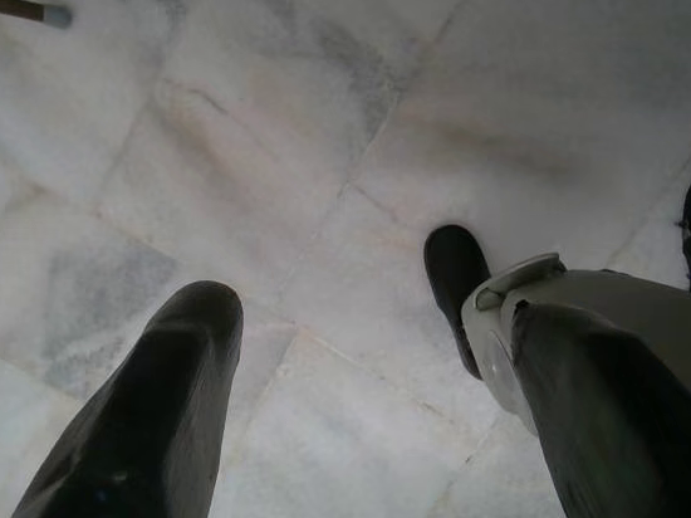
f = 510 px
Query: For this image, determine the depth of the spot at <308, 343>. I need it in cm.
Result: 66.5
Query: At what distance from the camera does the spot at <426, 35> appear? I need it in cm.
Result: 61.0
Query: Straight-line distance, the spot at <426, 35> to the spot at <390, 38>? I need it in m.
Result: 0.043
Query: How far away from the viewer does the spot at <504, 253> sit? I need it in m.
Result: 0.631
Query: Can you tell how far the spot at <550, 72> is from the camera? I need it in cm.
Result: 60.2
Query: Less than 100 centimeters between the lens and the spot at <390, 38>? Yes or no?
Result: yes
